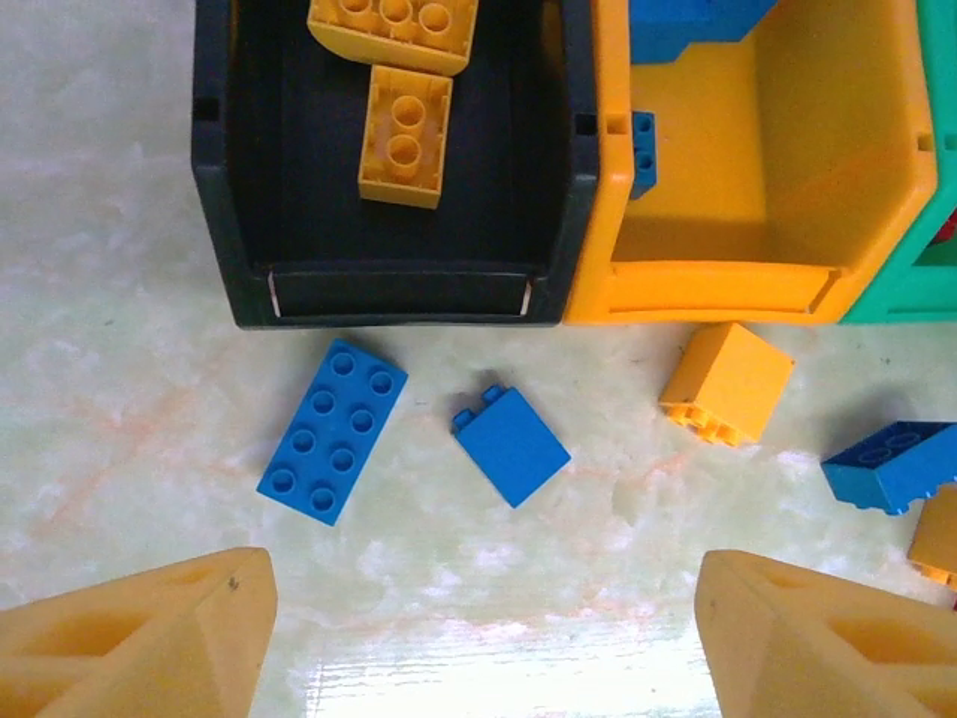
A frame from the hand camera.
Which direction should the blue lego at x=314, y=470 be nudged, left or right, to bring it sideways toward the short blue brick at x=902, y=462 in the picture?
right
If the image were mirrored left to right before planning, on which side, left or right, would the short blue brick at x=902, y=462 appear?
left
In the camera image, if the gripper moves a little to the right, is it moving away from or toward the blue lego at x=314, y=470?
away from
